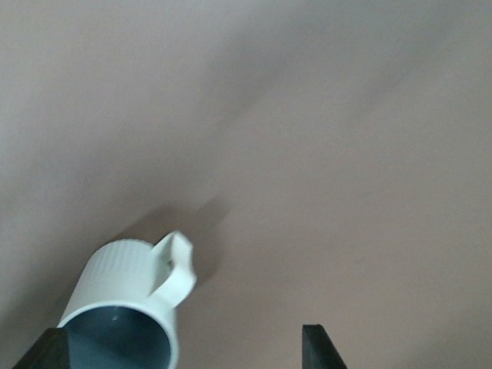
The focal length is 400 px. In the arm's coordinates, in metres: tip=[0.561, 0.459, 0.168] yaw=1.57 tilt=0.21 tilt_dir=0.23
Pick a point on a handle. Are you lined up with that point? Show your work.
Handle: pixel (174, 265)
Going straight down, the gripper lands at: (186, 192)
Offset right in the picture ~ -0.009 m
Offset up in the picture ~ -0.025 m
Picture right, in the arm's axes = (cos(yaw), sin(yaw)) = (cos(1.57), sin(1.57)) = (0.001, 1.000)
Picture up, in the arm's axes = (-sin(yaw), cos(yaw)) = (-1.000, 0.001)
Move = offset right * picture right + offset up * picture up = -0.009 * (0.001, 1.000) + (-0.025) * (-1.000, 0.001) = (0.025, -0.009) m
New position = tip + move = (0.561, 0.459) + (0.025, -0.009) = (0.586, 0.450) m
Distance to move = sqrt(0.025**2 + (-0.009)**2) = 0.027 m
Lined up (within 0.02 m)? 0.027 >= 0.02, so no
